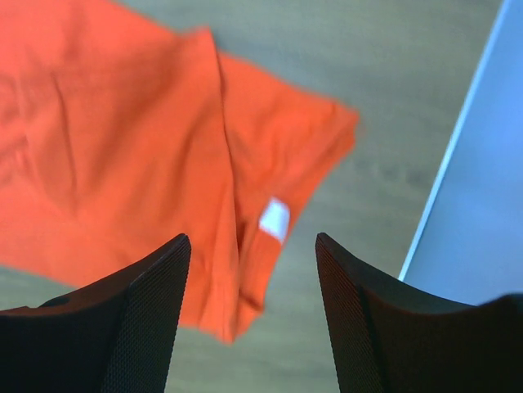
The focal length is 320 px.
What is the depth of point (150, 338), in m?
0.096
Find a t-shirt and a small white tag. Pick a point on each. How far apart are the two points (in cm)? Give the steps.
T-shirt: at (144, 137), depth ≈ 24.8 cm
Small white tag: at (274, 219), depth ≈ 27.3 cm
Gap across the image ≈ 12.0 cm
Depth gap = 27.3 - 24.8 = 2.5 cm
Total distance = √(gap across the image² + depth gap²) = √(12.0² + 2.5²) = 12.3 cm
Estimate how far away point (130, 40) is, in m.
0.231
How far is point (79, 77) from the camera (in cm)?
23.1
